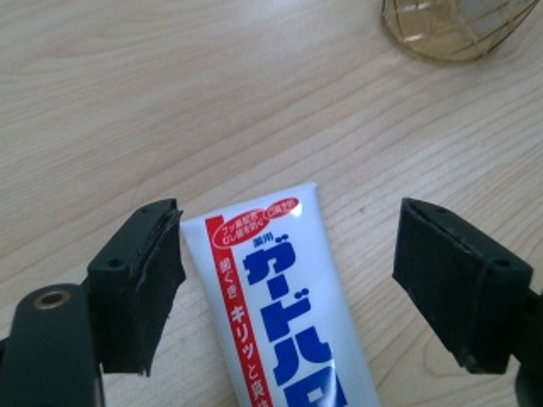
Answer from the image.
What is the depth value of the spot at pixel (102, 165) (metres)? 0.177 metres
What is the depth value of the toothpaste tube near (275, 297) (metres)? 0.130 metres
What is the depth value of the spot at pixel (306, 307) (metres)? 0.128 metres
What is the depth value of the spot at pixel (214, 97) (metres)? 0.194 metres
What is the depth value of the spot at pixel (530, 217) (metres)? 0.170 metres
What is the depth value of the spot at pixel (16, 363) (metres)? 0.049 metres
